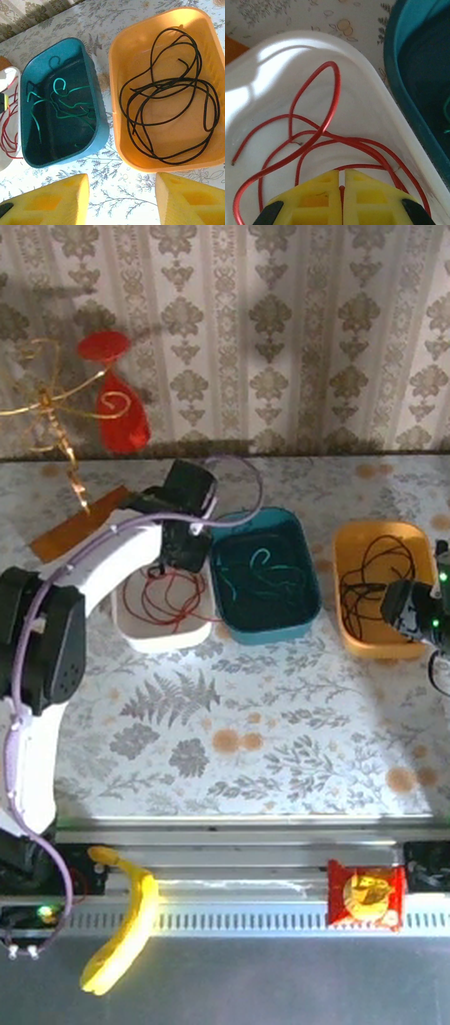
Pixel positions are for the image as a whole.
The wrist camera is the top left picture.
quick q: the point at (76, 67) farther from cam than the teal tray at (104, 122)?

yes

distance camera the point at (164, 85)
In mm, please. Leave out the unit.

313

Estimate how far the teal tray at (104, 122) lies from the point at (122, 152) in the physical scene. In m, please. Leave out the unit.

0.078

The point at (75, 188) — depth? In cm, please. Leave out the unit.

7.4

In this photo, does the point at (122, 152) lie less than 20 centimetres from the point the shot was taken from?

no

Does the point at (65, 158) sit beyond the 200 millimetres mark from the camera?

yes

